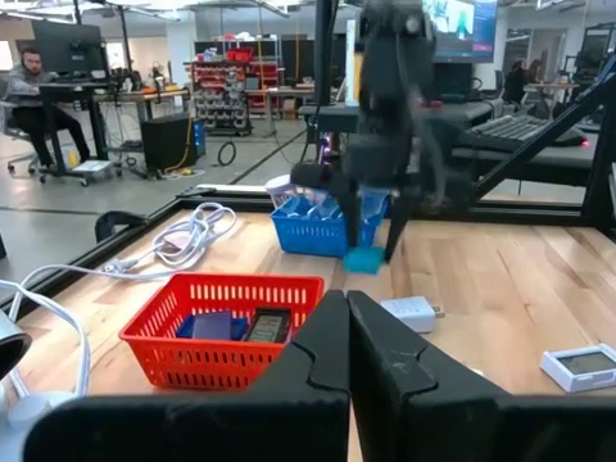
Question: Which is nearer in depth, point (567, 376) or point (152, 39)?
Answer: Point (567, 376)

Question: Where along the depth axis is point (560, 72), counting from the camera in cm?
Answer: 414 cm

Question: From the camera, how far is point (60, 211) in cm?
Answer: 330 cm

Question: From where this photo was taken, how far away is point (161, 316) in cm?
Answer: 38 cm

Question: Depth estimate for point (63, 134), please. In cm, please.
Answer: 422 cm

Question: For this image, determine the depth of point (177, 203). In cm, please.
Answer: 77 cm

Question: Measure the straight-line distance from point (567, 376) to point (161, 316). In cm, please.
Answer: 35 cm

